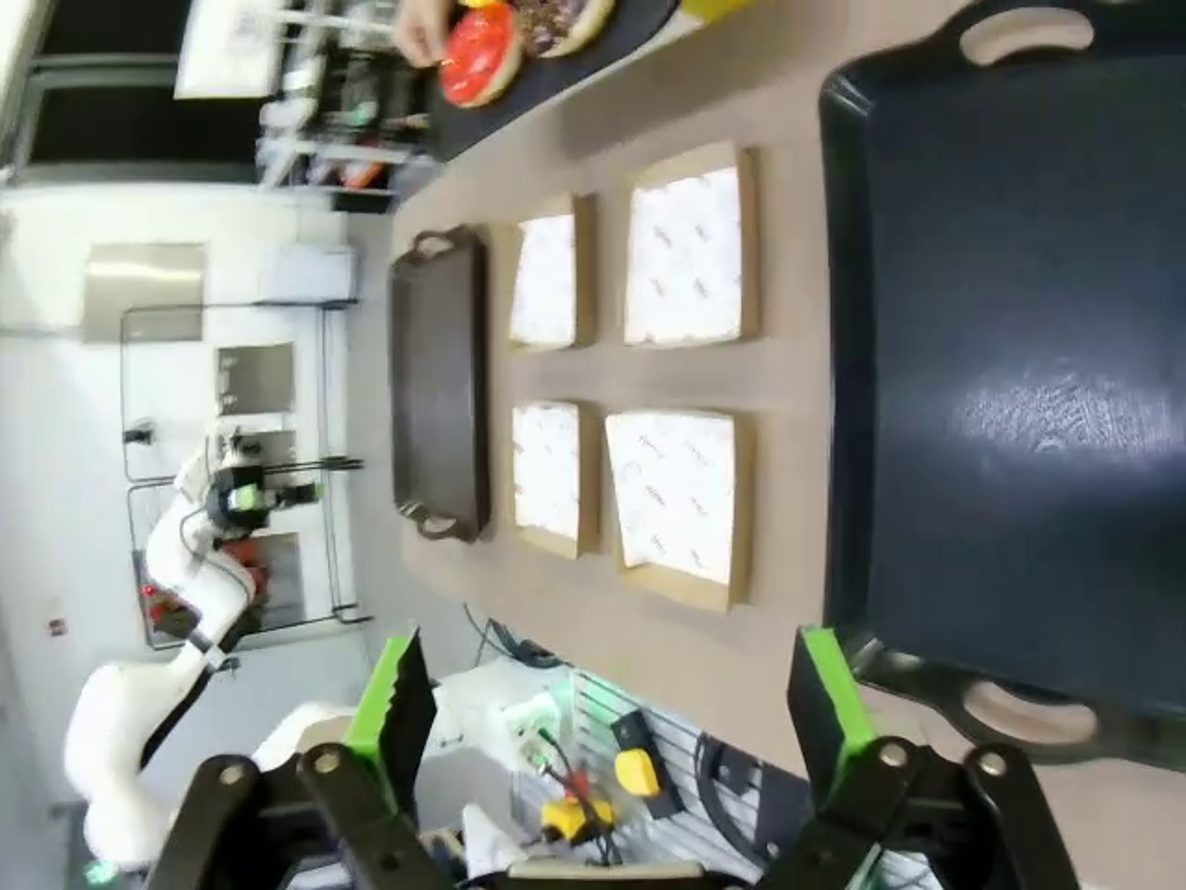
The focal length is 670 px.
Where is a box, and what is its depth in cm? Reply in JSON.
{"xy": [681, 464], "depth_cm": 50.7}
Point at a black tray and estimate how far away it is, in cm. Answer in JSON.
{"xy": [1007, 208], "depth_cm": 30.4}
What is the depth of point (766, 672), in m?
0.48
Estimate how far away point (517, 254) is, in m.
0.71
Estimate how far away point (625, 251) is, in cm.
57.3
